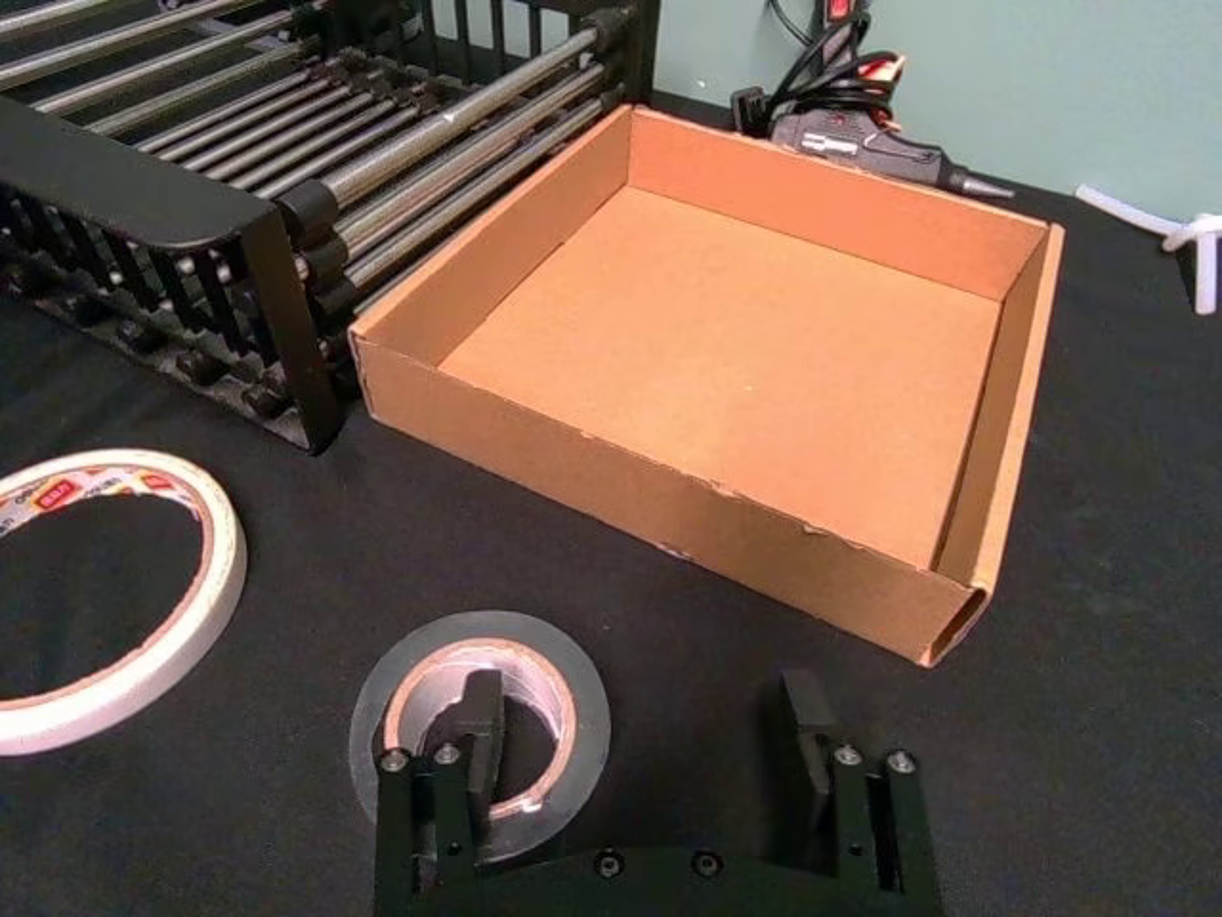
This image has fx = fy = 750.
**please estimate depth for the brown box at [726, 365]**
The brown box at [726, 365] sits about 29.3 centimetres away.

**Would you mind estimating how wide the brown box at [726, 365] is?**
Best guess: 20.2 centimetres.

